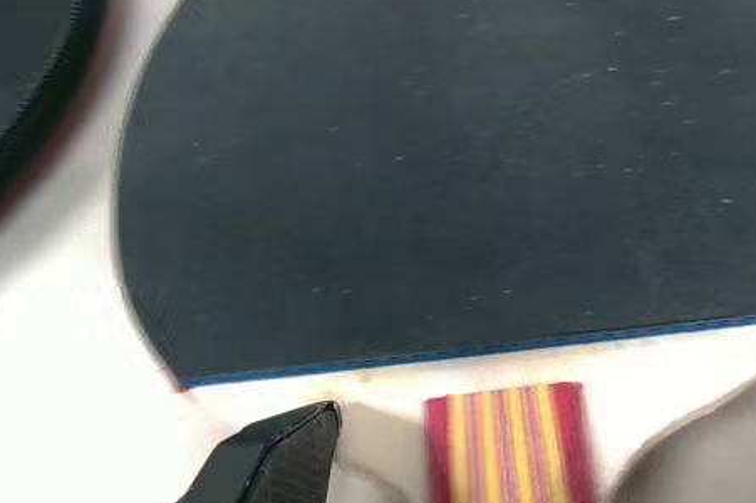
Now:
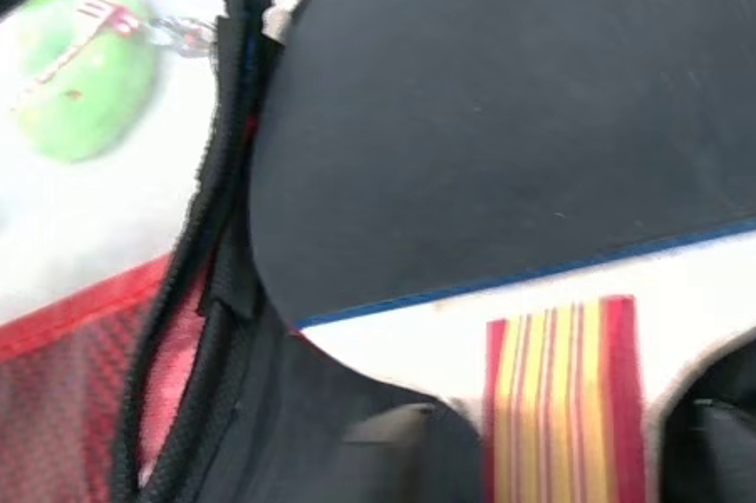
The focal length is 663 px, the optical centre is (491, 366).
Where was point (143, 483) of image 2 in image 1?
out of view
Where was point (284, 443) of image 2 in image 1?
out of view
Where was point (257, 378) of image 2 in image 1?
out of view
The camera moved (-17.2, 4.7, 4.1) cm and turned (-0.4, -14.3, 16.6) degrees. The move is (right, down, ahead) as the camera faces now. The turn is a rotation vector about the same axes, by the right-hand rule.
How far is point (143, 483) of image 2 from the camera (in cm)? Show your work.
In image 1: out of view, so can't triangulate
Depth ~ 14.7 cm
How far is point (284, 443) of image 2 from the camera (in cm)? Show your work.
In image 1: out of view, so can't triangulate
Depth ~ 13.3 cm
